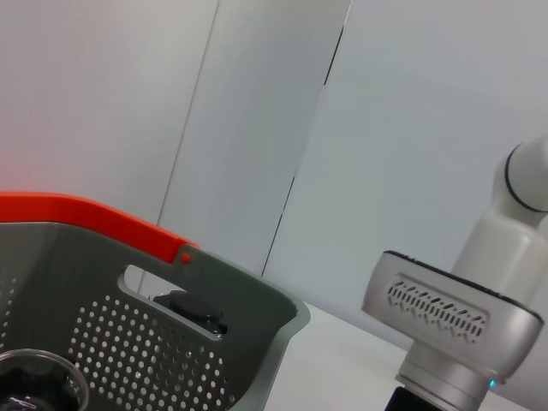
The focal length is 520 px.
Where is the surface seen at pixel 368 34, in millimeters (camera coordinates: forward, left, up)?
(863, -164, 287)

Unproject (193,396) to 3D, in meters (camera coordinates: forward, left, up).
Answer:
(0.428, 0.062, -0.154)

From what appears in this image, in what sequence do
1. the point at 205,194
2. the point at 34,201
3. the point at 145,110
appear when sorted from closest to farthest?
the point at 34,201 → the point at 145,110 → the point at 205,194

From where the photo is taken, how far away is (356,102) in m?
0.882

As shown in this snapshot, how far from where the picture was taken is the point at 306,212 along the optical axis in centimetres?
94.0

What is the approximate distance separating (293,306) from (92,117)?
262mm

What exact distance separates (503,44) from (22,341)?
743 mm

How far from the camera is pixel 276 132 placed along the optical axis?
828mm

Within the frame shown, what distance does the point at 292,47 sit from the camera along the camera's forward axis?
770mm

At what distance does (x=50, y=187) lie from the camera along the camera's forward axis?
471mm

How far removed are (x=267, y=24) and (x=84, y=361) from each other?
1.533 feet

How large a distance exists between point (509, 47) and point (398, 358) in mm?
504

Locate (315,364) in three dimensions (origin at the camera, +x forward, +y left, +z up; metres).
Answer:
(0.726, -0.065, -0.216)

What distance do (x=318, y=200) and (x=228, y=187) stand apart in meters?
0.230

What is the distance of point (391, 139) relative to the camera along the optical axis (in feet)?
2.837

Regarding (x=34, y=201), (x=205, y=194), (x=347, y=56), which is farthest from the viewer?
(x=347, y=56)

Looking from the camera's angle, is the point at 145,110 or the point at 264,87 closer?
the point at 145,110

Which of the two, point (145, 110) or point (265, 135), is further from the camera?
point (265, 135)

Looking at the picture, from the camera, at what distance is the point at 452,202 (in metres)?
0.835

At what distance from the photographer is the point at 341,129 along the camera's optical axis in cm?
89.9

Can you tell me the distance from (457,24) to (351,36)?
0.166 meters

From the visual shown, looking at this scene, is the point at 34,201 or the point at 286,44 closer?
the point at 34,201

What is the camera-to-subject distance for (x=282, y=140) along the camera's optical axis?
85.7 cm
